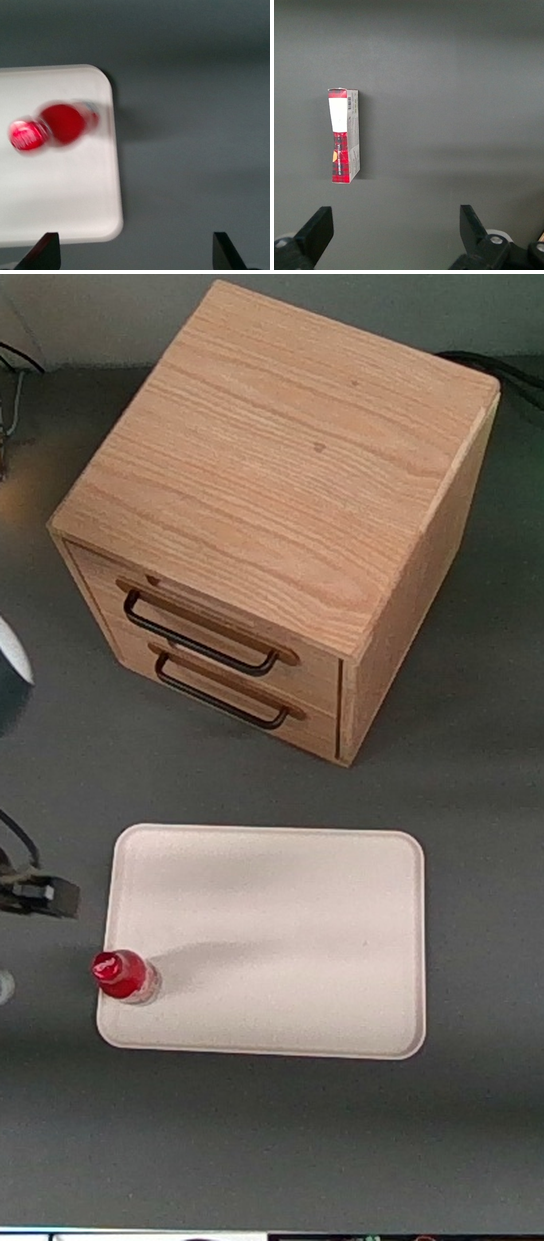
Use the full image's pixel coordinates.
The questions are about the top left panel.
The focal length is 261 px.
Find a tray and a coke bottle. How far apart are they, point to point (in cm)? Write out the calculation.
Tray: pixel (11, 202), depth ≈ 40.3 cm
Coke bottle: pixel (55, 126), depth ≈ 24.7 cm
Gap across the image ≈ 16.4 cm
Depth gap = 40.3 − 24.7 = 15.6 cm
Total distance = √(gap across the image² + depth gap²) = √(16.4² + 15.6²) = 22.6 cm
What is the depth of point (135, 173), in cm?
40.4
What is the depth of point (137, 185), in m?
0.41
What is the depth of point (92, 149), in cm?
39.2
